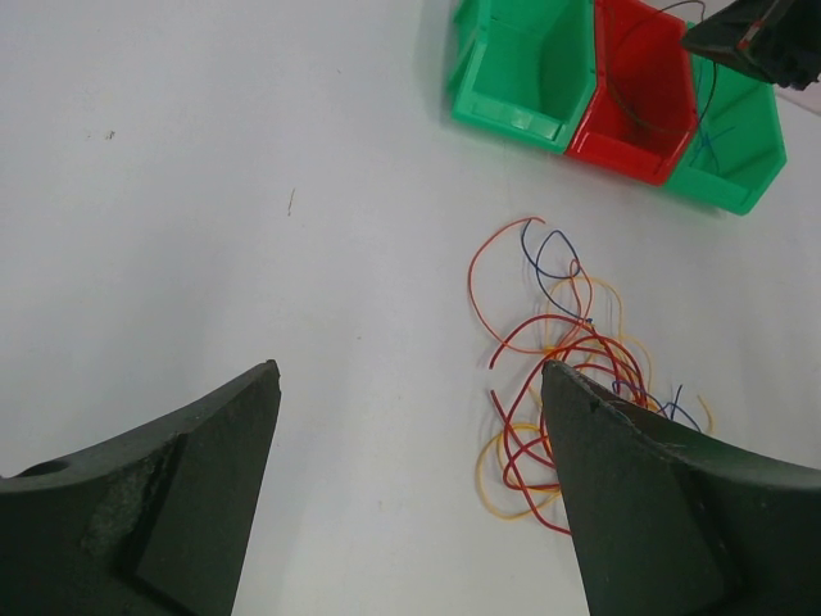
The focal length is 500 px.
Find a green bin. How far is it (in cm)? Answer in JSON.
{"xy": [522, 77], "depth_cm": 53.8}
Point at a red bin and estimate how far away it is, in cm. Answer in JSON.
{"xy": [636, 128], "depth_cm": 57.2}
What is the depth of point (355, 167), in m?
0.439
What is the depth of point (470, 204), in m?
0.469
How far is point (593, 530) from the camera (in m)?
0.108
